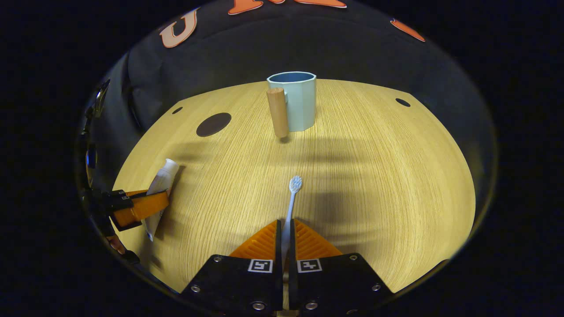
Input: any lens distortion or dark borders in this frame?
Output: yes, fisheye distortion with black edges
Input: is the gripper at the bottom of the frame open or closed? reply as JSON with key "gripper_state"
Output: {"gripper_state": "closed"}
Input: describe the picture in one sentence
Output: A wide-angle gripper view of a wood-grain table, with a toothbrush held between orange-and-black fingers, a light blue mug with a wooden handle ahead, and another orange-tipped gripper holding something pale on the left.
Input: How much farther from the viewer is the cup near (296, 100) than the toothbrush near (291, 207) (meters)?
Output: about 0.033 metres
